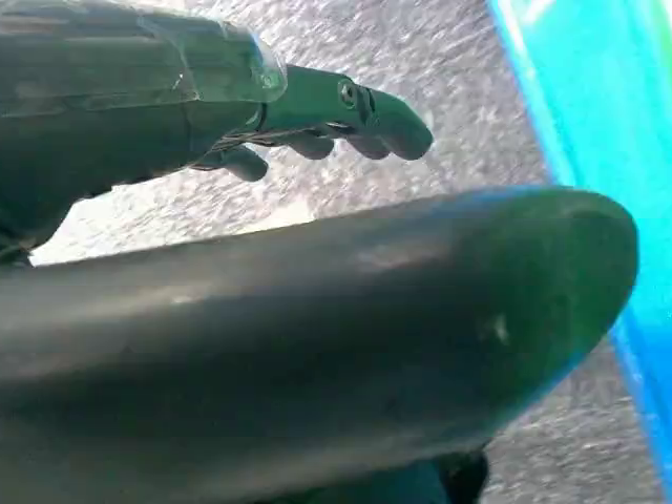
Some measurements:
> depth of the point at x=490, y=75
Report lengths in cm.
50.9 centimeters.
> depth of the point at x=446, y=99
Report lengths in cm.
52.2 centimeters.
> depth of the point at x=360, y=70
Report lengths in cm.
53.9 centimeters.
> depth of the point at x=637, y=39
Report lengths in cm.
29.9 centimeters.
